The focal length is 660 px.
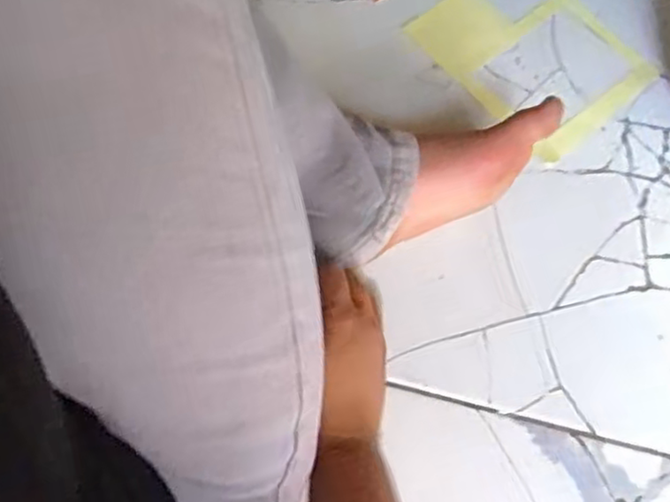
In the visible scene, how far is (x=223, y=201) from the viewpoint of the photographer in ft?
0.784

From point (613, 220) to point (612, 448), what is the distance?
173 millimetres

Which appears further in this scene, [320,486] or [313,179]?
[313,179]

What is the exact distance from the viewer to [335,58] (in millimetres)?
577

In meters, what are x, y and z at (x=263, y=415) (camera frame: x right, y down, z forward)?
(-0.029, 0.066, 0.271)

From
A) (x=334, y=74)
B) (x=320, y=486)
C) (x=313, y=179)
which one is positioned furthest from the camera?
(x=334, y=74)

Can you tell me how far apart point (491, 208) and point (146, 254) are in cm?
36.1

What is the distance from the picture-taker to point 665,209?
55.5cm

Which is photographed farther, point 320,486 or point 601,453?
point 601,453

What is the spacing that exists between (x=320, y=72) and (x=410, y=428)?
0.302 meters

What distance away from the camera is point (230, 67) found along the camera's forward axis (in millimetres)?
242

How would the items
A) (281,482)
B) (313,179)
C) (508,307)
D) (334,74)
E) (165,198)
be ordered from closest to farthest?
(165,198) → (281,482) → (313,179) → (508,307) → (334,74)

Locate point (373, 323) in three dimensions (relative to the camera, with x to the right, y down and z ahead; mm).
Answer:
(23, 45, 424)

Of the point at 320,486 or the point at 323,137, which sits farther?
the point at 323,137

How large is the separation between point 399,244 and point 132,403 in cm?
30.3

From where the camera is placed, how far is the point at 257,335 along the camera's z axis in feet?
0.848

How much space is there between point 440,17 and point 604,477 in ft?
1.280

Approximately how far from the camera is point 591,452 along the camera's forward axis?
1.612 ft

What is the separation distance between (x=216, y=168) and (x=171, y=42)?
47 mm

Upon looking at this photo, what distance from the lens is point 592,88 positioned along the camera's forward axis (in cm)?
58.5

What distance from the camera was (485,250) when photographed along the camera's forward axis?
526mm

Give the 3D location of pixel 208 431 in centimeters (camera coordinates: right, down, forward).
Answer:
(-4.9, 6.8, 25.5)

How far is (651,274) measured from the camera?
0.535 m
